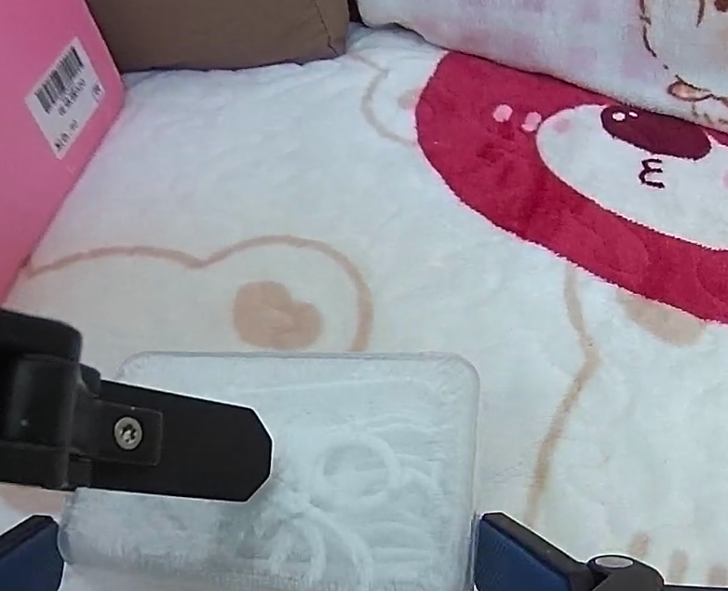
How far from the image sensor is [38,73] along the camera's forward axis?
0.28m

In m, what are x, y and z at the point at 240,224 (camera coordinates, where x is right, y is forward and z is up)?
(-0.050, 0.283, 0.030)

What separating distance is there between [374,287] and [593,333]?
80 millimetres

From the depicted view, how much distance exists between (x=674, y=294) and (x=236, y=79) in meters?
0.24

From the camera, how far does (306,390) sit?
0.14 meters

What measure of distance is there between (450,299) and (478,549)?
137mm

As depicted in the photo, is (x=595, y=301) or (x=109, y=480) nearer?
(x=109, y=480)

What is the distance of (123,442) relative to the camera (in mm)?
95

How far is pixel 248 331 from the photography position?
0.25m

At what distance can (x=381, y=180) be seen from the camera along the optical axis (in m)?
0.29

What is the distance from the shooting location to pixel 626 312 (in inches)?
9.26

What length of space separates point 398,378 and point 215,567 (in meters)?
0.05

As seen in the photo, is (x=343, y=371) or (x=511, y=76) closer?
(x=343, y=371)

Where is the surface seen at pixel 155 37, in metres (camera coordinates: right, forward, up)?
(-0.108, 0.345, 0.142)

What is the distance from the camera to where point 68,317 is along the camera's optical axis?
26.4 cm

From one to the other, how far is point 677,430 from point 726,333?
0.153 ft

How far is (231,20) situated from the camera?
338 millimetres

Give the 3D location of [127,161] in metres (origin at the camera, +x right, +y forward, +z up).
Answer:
(-0.114, 0.322, 0.068)

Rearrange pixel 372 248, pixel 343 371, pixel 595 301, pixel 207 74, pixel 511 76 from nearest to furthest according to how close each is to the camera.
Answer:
pixel 343 371, pixel 595 301, pixel 372 248, pixel 511 76, pixel 207 74

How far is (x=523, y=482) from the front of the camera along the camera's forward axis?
20.0 centimetres

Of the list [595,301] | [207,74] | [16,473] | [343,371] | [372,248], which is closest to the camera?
[16,473]

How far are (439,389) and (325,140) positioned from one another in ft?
0.65
